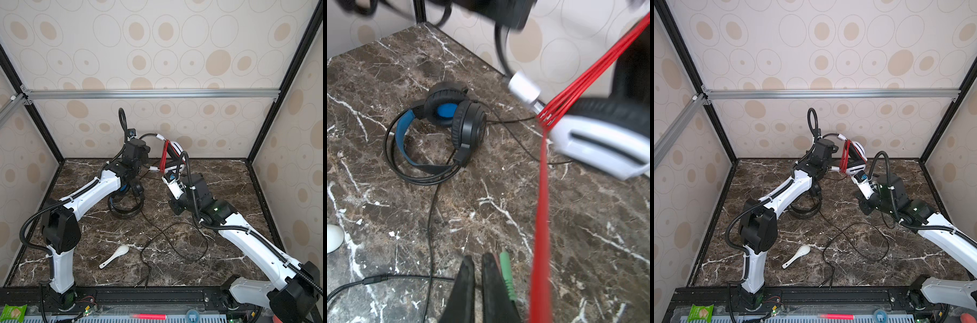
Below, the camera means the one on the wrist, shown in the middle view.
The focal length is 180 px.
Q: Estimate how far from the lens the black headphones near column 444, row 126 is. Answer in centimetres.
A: approx. 42.6 centimetres
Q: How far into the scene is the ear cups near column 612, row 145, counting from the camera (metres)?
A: approx. 0.143 metres
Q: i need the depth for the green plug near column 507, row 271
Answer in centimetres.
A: approx. 31.8 centimetres
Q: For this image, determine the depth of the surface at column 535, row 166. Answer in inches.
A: approx. 17.1 inches
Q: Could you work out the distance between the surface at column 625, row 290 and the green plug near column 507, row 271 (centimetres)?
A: approx. 21.7 centimetres
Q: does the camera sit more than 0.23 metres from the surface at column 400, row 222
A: yes
